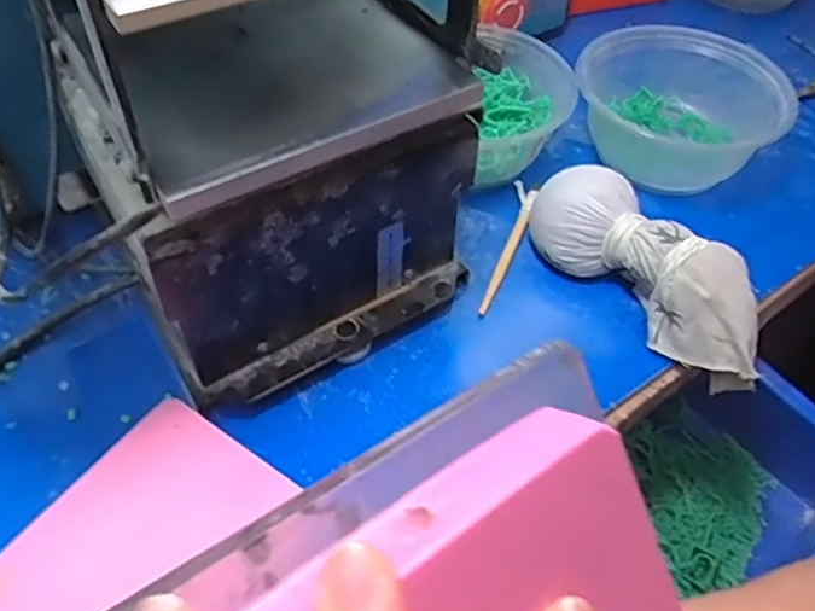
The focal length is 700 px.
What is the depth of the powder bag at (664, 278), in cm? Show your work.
Endpoints: (534, 197), (756, 361)
Actual size ~ 15.3 cm
Apparent size = sqrt((756 - 534)**2 + (361 - 197)**2) = 276 px
Depth = focal length * actual size / apparent size = 700 * 15.3 / 276 = 38.8 cm
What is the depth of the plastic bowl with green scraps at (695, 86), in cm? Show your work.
Endpoints: (586, 110), (799, 110)
Actual size ~ 14.4 cm
Apparent size = 799 - 586 = 213 px
Depth = focal length * actual size / apparent size = 700 * 14.4 / 213 = 47.3 cm
